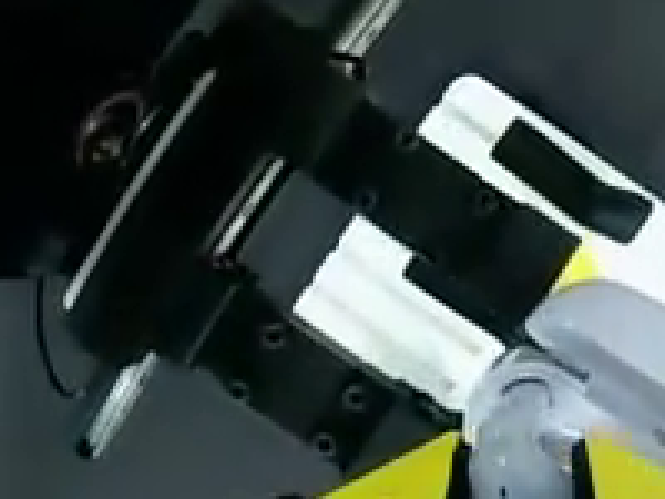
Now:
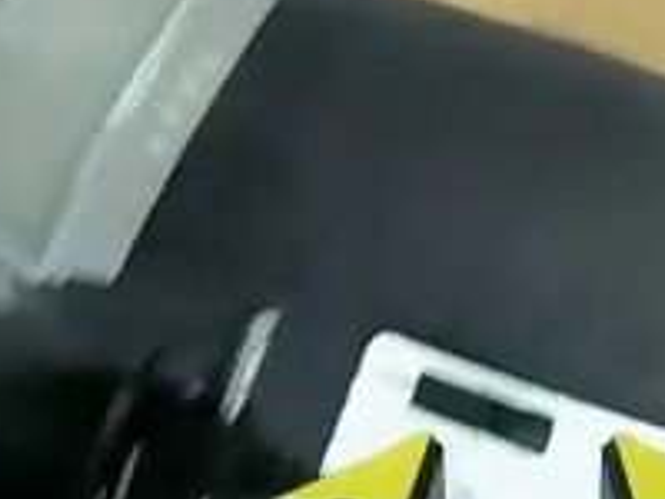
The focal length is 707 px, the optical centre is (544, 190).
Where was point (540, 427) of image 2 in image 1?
[634, 212]
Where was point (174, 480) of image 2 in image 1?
[247, 134]
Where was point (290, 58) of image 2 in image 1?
out of view
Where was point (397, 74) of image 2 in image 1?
out of view
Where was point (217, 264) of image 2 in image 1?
out of view
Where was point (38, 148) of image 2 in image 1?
out of view
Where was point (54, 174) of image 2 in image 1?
out of view
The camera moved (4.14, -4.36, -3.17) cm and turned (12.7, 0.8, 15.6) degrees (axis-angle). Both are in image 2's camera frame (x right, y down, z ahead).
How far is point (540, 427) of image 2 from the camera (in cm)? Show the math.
Match in image 1: (634, 212)
Lens distortion: too large to triangulate
Estimated depth ≈ 30.9 cm
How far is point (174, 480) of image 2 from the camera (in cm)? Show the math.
Match in image 1: (247, 134)
Lens distortion: too large to triangulate
Estimated depth ≈ 15.6 cm
